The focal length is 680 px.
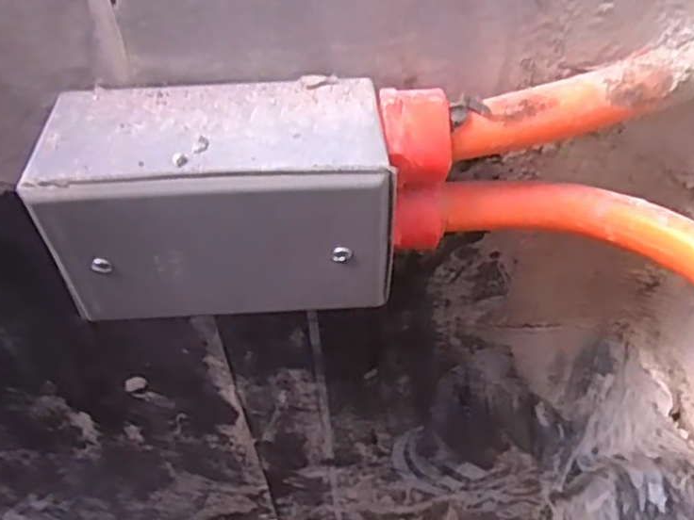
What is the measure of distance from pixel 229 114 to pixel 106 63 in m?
0.049

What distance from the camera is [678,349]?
0.328 m

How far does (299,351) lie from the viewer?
38.0cm

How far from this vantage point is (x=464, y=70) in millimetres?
248

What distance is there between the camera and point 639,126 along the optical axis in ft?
0.886

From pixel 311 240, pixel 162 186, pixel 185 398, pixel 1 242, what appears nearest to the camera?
pixel 162 186

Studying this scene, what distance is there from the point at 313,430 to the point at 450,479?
0.464ft

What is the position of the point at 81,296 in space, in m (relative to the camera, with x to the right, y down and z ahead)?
(-0.096, 0.013, 0.246)

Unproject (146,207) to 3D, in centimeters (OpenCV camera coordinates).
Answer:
(-6.2, -1.6, 21.2)

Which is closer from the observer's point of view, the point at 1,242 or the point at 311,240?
the point at 311,240

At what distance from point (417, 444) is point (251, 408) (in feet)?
0.419

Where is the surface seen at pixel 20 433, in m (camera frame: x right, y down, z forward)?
(-0.210, 0.112, 0.438)

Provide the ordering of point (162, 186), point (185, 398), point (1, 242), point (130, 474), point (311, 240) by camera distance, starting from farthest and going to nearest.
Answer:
point (130, 474) → point (185, 398) → point (1, 242) → point (311, 240) → point (162, 186)

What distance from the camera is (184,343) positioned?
371mm

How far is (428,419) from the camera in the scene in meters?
0.451

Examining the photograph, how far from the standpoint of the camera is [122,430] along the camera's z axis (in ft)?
1.449

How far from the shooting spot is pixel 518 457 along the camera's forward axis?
0.504 meters

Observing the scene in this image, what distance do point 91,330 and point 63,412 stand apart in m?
0.093

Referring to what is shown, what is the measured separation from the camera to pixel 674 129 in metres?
0.267

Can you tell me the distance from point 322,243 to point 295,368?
0.176 metres

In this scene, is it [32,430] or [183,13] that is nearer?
[183,13]

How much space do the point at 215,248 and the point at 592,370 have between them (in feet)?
0.875

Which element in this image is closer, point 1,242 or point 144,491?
point 1,242
